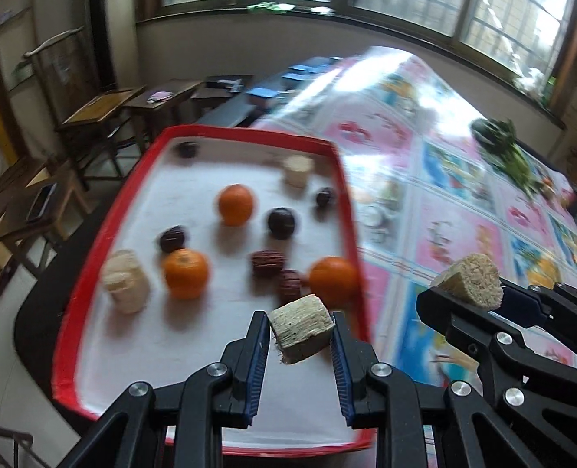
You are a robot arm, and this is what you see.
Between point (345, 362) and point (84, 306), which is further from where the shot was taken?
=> point (84, 306)
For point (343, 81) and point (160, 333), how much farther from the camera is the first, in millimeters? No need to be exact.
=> 237 mm
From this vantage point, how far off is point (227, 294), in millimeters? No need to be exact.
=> 190 mm
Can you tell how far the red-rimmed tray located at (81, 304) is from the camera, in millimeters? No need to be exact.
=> 145 mm
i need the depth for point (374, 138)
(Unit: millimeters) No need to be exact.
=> 359 mm
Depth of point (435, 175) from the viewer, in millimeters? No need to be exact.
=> 332 mm
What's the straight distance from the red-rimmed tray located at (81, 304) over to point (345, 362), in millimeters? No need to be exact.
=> 181 mm
